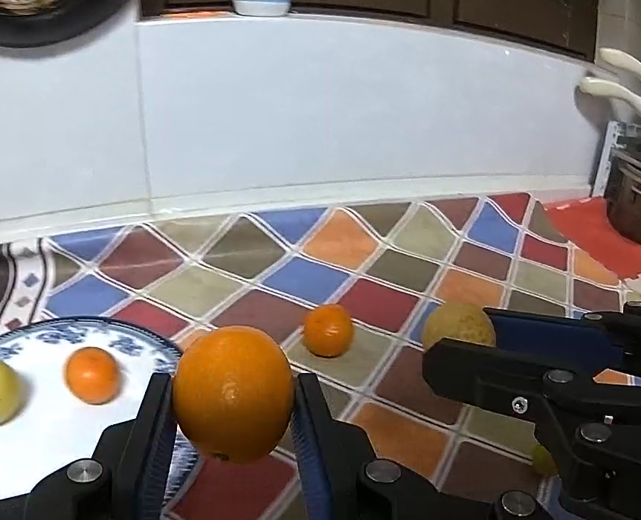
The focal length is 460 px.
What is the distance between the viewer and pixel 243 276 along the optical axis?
0.446 metres

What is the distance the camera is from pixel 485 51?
0.517m

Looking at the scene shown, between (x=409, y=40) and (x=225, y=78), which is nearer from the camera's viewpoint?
(x=225, y=78)

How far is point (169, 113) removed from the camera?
41.7cm

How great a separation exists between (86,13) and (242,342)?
1.194ft

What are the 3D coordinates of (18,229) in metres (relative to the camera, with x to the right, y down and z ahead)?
(-0.311, -0.034, 0.399)

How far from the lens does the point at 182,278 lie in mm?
433

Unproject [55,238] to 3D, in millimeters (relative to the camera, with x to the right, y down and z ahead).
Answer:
(-262, -23, 400)

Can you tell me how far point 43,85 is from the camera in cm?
35.1

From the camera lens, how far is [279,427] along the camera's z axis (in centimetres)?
11.1

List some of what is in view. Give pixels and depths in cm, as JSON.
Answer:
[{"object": "small tangerine", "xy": [91, 375], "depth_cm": 26.7}, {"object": "wall", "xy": [27, 118], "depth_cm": 35.9}]

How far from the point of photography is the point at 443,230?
55.4 centimetres

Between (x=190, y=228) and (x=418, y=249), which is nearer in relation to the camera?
(x=190, y=228)

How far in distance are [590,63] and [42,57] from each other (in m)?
0.814

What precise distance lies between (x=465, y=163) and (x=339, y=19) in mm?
255

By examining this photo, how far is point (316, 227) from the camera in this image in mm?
500

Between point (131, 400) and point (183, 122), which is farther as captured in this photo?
point (183, 122)

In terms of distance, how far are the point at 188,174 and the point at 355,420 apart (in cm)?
30.0
